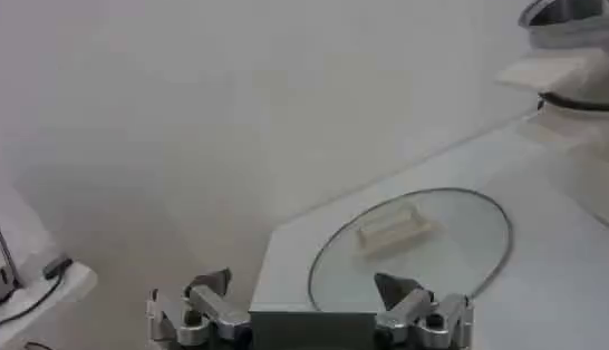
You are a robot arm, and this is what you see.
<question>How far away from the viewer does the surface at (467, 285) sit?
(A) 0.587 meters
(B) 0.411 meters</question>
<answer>B</answer>
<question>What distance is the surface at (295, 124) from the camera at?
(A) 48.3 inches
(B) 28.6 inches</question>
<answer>B</answer>
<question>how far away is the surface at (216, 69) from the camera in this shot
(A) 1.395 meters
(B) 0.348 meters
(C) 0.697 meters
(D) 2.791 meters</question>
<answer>C</answer>
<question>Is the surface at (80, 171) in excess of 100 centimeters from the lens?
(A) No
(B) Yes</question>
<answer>A</answer>
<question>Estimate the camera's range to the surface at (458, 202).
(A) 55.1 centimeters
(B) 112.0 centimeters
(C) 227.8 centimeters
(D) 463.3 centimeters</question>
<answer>A</answer>
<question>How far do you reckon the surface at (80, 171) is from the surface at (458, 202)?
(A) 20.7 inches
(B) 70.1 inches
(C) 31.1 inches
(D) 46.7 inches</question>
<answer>C</answer>
